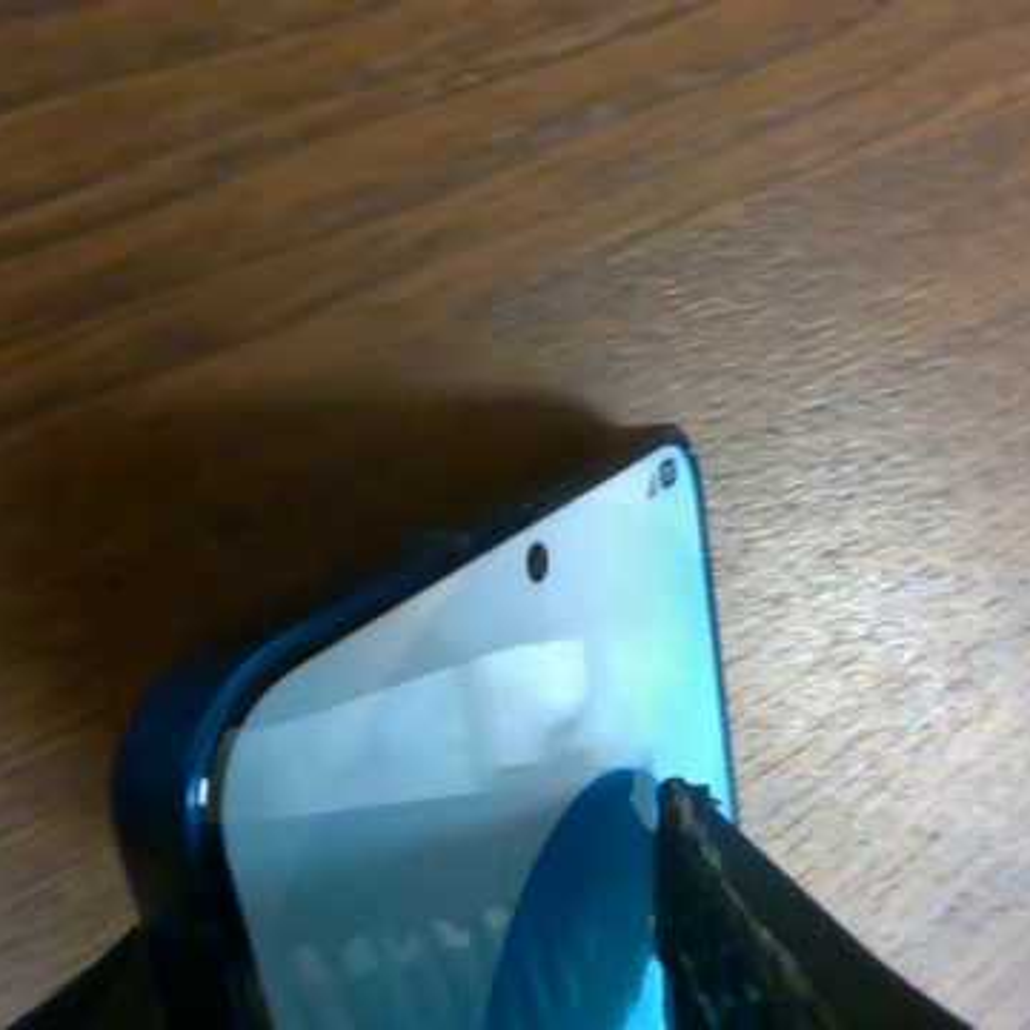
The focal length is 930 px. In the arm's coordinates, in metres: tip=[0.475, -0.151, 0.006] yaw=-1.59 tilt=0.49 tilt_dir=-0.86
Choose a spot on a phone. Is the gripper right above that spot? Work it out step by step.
Phone: at (393, 762)
Spot straight below the gripper: (484, 844)
Gap right in the picture ≈ -0.015 m
Gap up in the picture ≈ 0.019 m
Picture right, in the arm's axes = (cos(yaw), sin(yaw)) = (cos(-1.59), sin(-1.59)) = (-0.019, -1.000)
Picture up, in the arm's axes = (-sin(yaw), cos(yaw)) = (1.000, -0.019)
Move = gap right * picture right + gap up * picture up = -0.015 * (-0.019, -1.000) + 0.019 * (1.000, -0.019) = (0.019, 0.015) m
Target = tip + move = (0.475, -0.151) + (0.019, 0.015) = (0.494, -0.136) m
Distance to move = sqrt(0.019^2 + 0.015^2) = 0.024 m
Lined up (within 0.02 m)? 0.024 >= 0.02, so no
